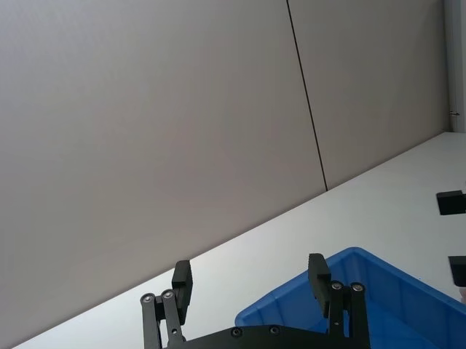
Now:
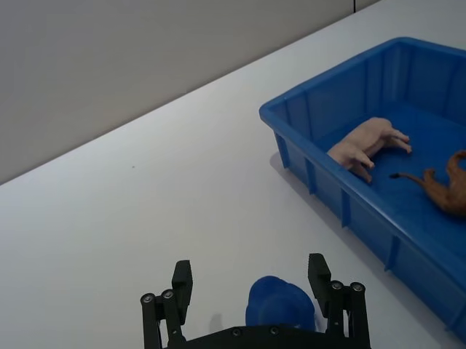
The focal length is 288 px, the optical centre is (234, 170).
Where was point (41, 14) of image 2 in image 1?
[62, 207]
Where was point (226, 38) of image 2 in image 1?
[216, 216]
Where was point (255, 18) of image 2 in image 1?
[241, 200]
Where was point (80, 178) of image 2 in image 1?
out of view
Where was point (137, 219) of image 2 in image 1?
out of view
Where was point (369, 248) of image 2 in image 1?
out of view
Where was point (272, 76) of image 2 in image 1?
[256, 255]
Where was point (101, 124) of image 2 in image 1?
[93, 296]
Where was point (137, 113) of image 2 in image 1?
[129, 284]
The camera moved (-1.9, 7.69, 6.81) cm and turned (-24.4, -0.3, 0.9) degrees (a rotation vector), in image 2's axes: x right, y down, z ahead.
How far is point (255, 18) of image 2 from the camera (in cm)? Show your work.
In image 1: (241, 200)
Lens distortion: small
Without the rotation = (241, 200) rotated by (24.4, 0.3, -0.9) degrees = (242, 74)
Parallax in y = 74 − 18 = 56 px
Pixels from centre = 74 − 170 = -96 px
Depth = (focal length × move down − pixels from centre × move ahead) / parallax = (288 × 7.69 − (-96) × 6.81) / 56 = (2214.72 − (-653.76)) / 56 = 2868.48 / 56 = 51.2 cm
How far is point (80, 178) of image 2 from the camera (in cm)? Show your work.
In image 1: out of view, so can't triangulate
Estimated depth ≈ 40.3 cm
